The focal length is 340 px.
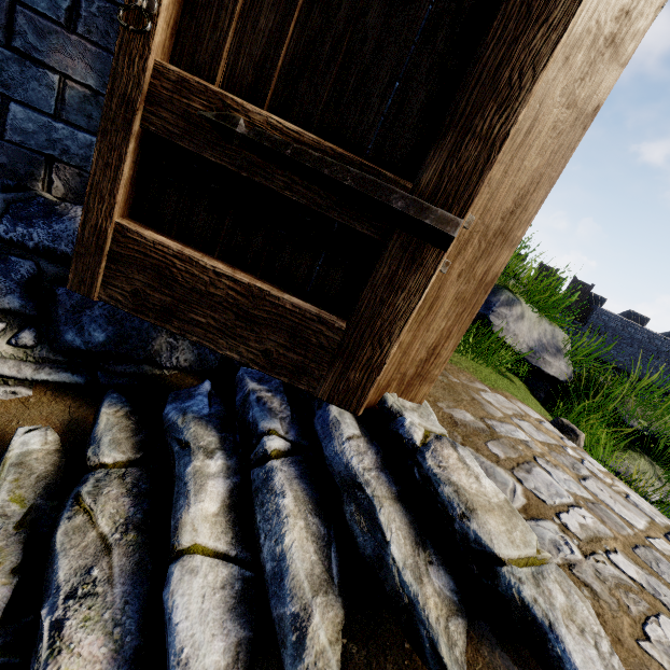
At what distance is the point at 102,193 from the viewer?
1.30 meters

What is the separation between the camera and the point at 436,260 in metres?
1.28

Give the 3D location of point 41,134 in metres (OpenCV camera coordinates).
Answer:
(-1.41, -0.97, 1.67)

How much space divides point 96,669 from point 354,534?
823 millimetres

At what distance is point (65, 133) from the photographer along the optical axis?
67.1 inches

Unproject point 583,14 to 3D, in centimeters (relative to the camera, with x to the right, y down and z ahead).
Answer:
(92, -118, 126)

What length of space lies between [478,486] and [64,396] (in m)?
1.99

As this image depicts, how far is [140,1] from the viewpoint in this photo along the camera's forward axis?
1.10 meters

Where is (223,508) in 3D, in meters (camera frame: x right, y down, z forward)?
(-0.44, 0.69, 1.37)

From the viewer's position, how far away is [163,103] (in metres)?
1.21

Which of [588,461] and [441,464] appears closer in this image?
[441,464]

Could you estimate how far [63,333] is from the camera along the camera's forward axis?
162cm

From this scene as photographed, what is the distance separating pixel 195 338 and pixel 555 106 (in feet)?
5.78

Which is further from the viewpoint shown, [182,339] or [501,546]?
[182,339]

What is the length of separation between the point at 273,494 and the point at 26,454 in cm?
104

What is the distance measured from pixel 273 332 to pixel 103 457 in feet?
2.95

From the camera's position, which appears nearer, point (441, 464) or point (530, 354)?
point (441, 464)

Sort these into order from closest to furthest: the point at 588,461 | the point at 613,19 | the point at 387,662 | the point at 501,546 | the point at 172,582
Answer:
the point at 387,662, the point at 172,582, the point at 501,546, the point at 613,19, the point at 588,461

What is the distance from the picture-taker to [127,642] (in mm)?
1043

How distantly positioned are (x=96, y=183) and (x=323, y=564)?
1613 millimetres

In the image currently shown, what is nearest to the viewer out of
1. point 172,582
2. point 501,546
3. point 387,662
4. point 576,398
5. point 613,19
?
point 387,662

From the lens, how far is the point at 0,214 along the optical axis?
160cm

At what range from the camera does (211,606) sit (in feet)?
3.53
